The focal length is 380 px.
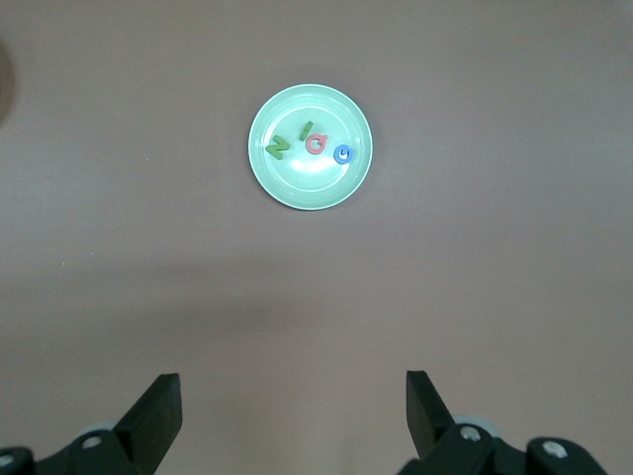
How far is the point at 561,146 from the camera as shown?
2.135 feet

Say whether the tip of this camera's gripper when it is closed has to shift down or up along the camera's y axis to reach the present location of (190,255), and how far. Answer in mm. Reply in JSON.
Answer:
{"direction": "up", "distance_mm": 32}

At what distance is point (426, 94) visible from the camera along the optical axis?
63.3cm

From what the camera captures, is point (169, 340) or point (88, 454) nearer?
point (88, 454)

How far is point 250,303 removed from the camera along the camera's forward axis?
2.139 ft

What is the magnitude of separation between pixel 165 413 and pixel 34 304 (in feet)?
2.17

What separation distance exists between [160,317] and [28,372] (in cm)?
24.6

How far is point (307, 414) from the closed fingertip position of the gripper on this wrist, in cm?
56.7

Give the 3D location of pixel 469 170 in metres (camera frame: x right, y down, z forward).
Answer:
(0.255, -0.116, 0.648)

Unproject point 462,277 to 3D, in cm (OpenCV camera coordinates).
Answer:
(24.9, 6.7, 66.3)

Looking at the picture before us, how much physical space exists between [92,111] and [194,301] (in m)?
0.35

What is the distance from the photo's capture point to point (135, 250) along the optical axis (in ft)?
2.09

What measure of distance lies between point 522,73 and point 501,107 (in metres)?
0.07

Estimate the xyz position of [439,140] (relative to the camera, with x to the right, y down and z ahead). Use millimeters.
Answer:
(203, -166, 641)

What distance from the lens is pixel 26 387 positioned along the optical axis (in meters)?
0.65

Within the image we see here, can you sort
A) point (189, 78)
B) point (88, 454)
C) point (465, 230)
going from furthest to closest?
point (465, 230) > point (189, 78) > point (88, 454)

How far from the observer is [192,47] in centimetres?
61.1

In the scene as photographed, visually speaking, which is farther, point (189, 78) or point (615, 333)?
point (615, 333)

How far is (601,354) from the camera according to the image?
688mm

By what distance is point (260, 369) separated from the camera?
663mm

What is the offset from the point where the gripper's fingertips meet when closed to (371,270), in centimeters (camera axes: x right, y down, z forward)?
(10.1, -0.6, 49.2)

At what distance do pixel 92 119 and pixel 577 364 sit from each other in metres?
0.94

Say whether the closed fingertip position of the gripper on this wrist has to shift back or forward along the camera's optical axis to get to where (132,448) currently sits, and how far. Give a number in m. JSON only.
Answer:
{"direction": "back", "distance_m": 0.052}

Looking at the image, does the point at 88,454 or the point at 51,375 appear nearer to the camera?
the point at 88,454

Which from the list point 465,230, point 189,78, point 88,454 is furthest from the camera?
point 465,230

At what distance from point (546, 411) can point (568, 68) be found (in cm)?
60.4

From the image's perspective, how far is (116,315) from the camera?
0.64 meters
